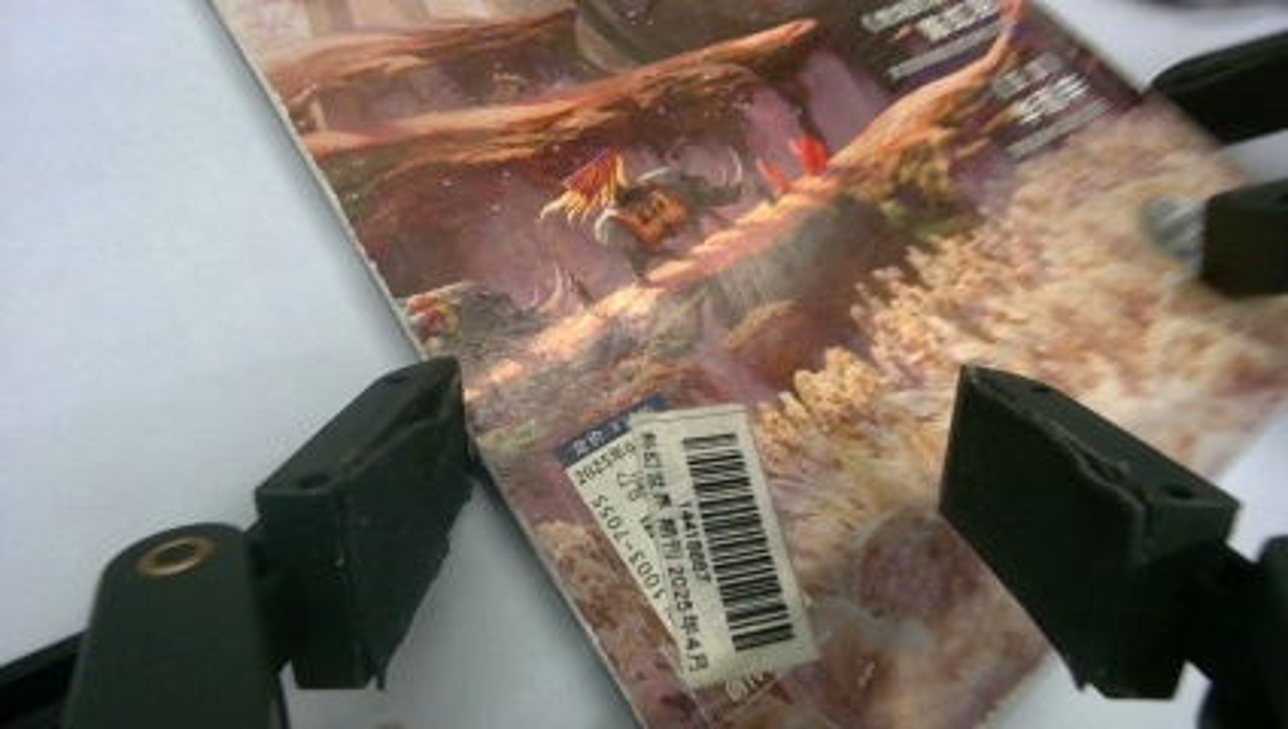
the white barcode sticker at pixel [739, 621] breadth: 1.8 cm.
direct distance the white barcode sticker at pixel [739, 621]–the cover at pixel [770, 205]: 8.1 cm.
